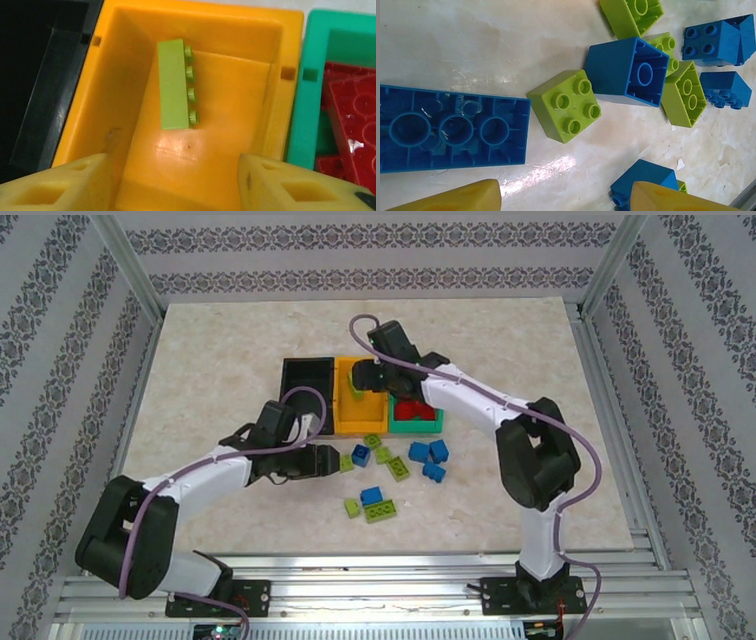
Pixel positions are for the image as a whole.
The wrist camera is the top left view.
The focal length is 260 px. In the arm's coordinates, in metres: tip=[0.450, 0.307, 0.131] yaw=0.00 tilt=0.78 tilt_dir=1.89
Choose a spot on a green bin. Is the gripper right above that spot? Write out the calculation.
Green bin: pixel (304, 79)
Going straight down, the gripper lands at: (218, 152)
Offset right in the picture ≈ 0.054 m
Offset up in the picture ≈ 0.037 m
Picture right, in the arm's axes = (cos(yaw), sin(yaw)) = (cos(0.00), sin(0.00)) = (1.000, 0.000)
Picture up, in the arm's axes = (-sin(yaw), cos(yaw)) = (0.000, 1.000)
Move = offset right · picture right + offset up · picture up = 0.054 · (1.000, 0.000) + 0.037 · (0.000, 1.000) = (0.054, 0.037) m
Goal = tip + move = (0.450, 0.307) + (0.054, 0.037) = (0.504, 0.344) m
Distance to move = √(0.054² + 0.037²) = 0.065 m
Lined up (within 0.02 m)? 0.065 ≥ 0.02, so no
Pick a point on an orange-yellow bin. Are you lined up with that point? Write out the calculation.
Orange-yellow bin: pixel (128, 39)
Going straight down, the gripper lands at: (218, 152)
Offset right in the picture ≈ -0.053 m
Offset up in the picture ≈ 0.080 m
Picture right, in the arm's axes = (cos(yaw), sin(yaw)) = (cos(0.00), sin(0.00)) = (1.000, 0.000)
Picture up, in the arm's axes = (-sin(yaw), cos(yaw)) = (0.000, 1.000)
Move = offset right · picture right + offset up · picture up = -0.053 · (1.000, 0.000) + 0.080 · (0.000, 1.000) = (-0.053, 0.080) m
Goal = tip + move = (0.450, 0.307) + (-0.053, 0.080) = (0.397, 0.387) m
Distance to move = √((-0.053)² + 0.080²) = 0.096 m
Lined up (within 0.02 m)? 0.096 ≥ 0.02, so no
